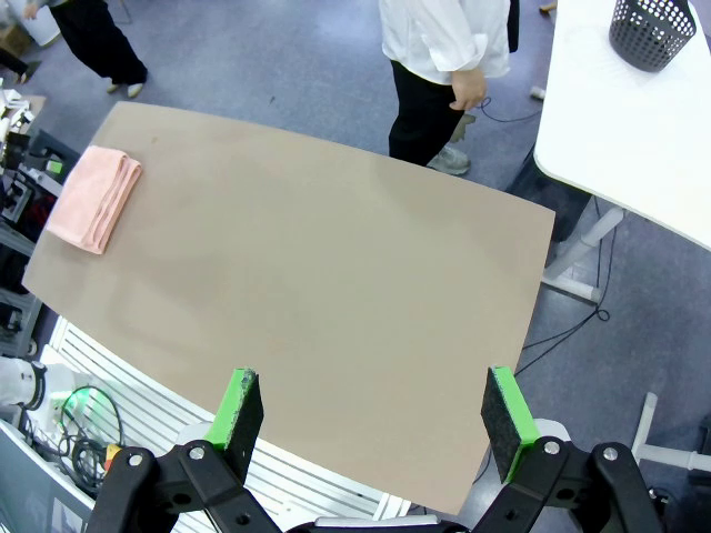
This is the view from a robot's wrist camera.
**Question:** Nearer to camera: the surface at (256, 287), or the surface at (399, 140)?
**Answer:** the surface at (256, 287)

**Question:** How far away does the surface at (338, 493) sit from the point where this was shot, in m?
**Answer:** around 0.75 m

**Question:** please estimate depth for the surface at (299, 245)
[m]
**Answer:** around 0.76 m

